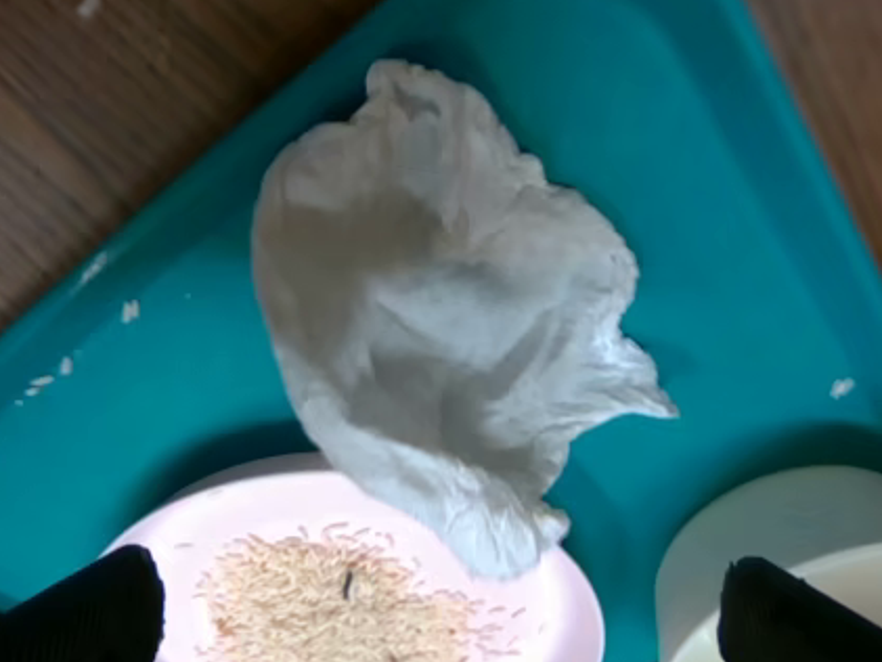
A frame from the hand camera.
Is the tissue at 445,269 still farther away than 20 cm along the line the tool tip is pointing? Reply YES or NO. NO
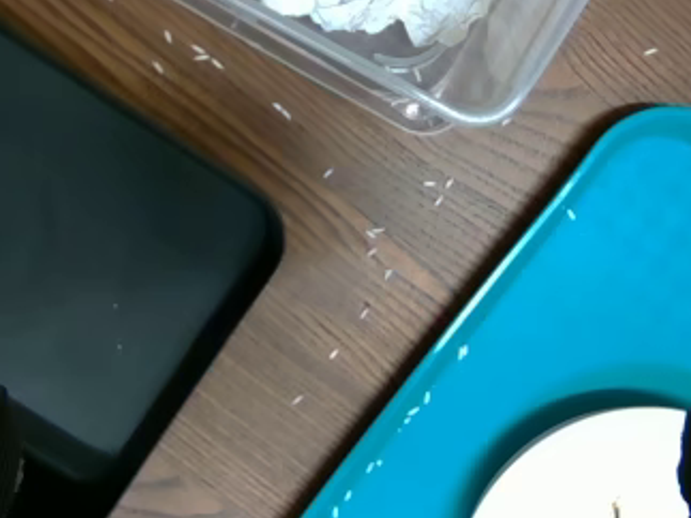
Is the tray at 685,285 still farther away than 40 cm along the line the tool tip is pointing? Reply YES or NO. NO
